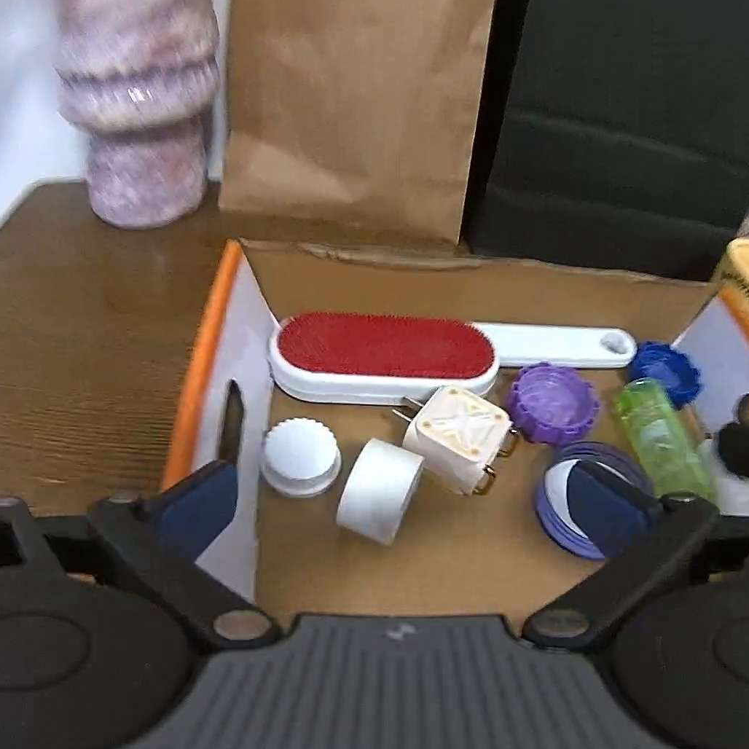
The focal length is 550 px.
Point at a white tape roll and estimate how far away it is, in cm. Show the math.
Pixel: (384, 476)
Opposite edges: (359, 533), (397, 446)
Size in pixels = √((397 - 359)² + (533 - 446)²) = 95 px
True size ≈ 4.2 cm
Distance = focal length × true size / size in pixels = 550 × 4.2 / 95 = 24.3 cm
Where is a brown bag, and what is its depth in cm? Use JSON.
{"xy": [360, 9], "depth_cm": 34.8}
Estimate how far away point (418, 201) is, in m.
0.429
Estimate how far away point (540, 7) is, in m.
0.314
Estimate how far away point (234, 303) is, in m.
0.266
